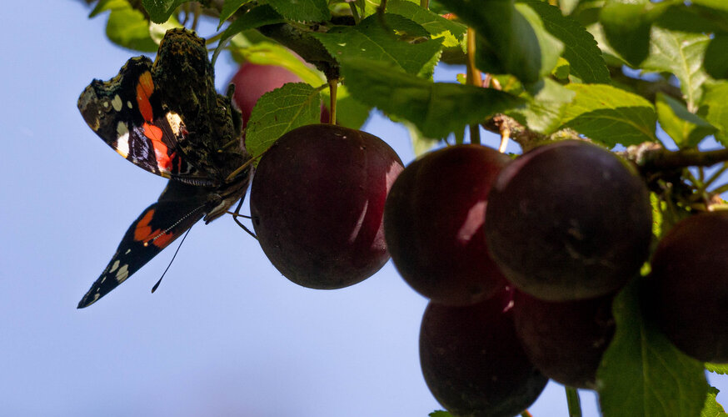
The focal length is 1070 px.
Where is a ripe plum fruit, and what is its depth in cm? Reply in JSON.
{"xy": [323, 204], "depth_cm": 17.7}
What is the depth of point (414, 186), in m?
0.152
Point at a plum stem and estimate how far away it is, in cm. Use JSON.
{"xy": [473, 79], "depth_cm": 15.3}
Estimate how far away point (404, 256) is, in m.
0.152
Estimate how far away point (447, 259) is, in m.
0.148
